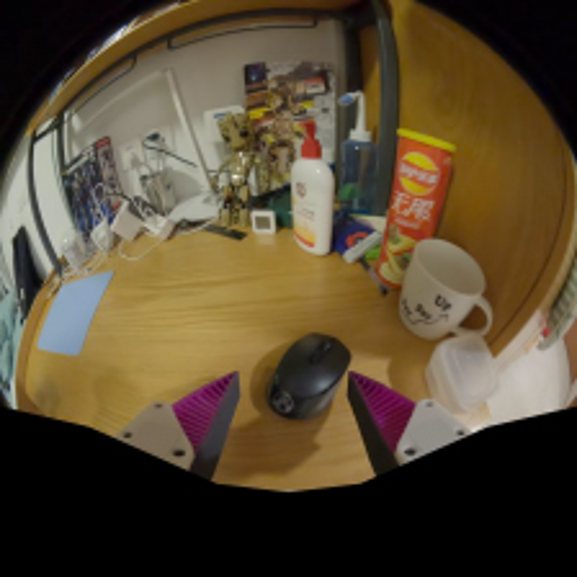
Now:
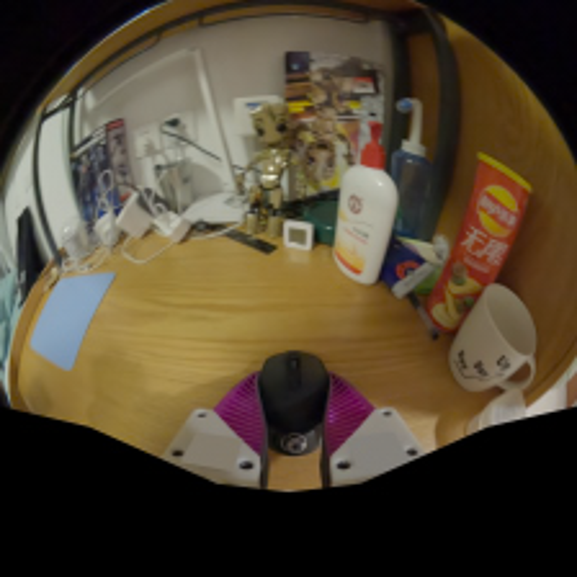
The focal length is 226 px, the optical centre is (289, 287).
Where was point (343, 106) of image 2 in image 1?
[298, 107]
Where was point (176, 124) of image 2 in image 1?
[156, 138]
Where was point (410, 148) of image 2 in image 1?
[357, 136]
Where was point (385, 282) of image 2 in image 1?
[337, 251]
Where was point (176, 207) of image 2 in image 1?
[162, 210]
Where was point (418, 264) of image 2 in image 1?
[367, 233]
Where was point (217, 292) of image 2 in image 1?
[199, 273]
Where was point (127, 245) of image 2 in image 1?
[122, 248]
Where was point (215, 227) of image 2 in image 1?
[195, 224]
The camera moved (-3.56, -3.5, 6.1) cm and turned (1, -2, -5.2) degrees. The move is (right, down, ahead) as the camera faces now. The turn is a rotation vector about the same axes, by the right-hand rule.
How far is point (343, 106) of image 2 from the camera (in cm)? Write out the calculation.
Same point in image 1: (298, 107)
Lens distortion: too large to triangulate
Depth ≈ 30.6 cm
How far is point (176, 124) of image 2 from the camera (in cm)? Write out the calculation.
Same point in image 1: (156, 138)
Lens distortion: too large to triangulate
Depth ≈ 35.4 cm
